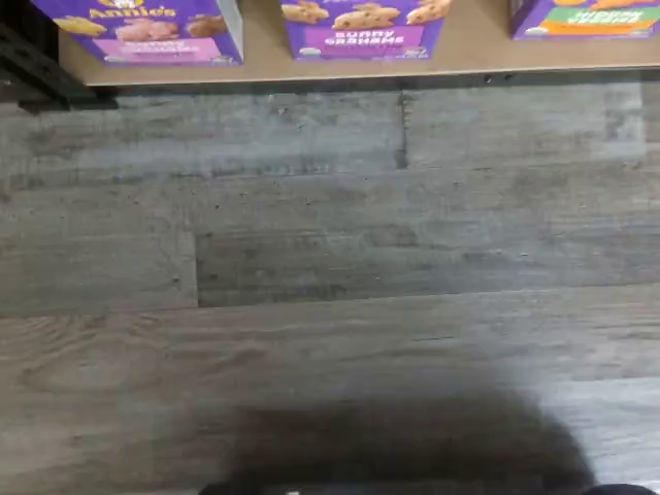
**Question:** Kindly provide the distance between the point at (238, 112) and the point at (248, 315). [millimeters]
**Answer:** 226 millimeters

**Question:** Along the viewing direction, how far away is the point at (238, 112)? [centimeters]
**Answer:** 69.9 centimeters

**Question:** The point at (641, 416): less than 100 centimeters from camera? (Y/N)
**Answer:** Y

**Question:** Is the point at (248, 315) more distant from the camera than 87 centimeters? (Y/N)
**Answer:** N

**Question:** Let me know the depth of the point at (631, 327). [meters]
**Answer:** 0.677 meters

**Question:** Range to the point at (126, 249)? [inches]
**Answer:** 27.2 inches

